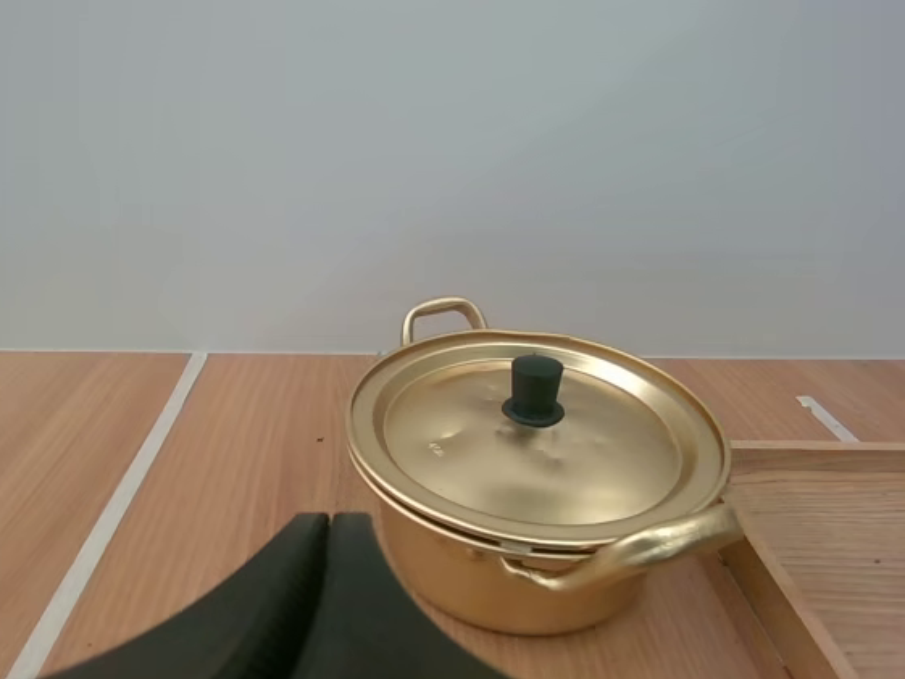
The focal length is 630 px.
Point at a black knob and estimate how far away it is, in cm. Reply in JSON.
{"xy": [533, 391], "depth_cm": 27.2}
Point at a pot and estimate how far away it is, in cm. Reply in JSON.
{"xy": [518, 587], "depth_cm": 24.3}
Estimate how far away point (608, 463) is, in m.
0.258
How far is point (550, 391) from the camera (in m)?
0.273
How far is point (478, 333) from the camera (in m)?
0.353
